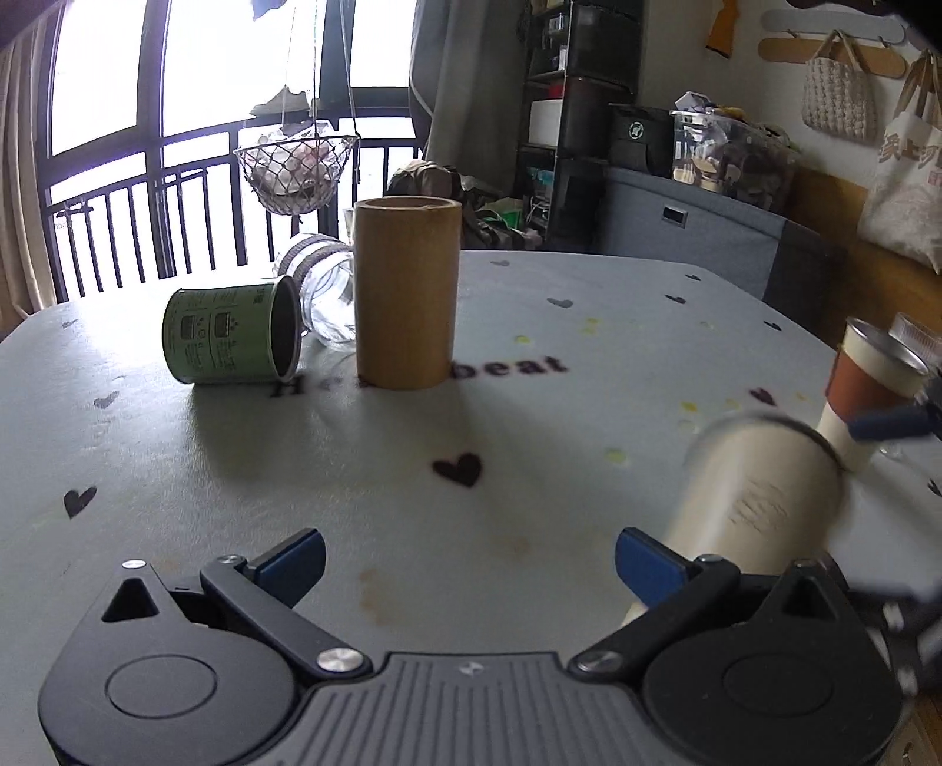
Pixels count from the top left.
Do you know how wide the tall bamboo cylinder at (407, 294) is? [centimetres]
6.5 cm
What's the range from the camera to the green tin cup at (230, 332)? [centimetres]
23.7 cm
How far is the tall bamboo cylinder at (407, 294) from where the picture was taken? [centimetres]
25.4 cm
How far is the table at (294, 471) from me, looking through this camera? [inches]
8.6 in
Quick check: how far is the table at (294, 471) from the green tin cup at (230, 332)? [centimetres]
10.0 cm
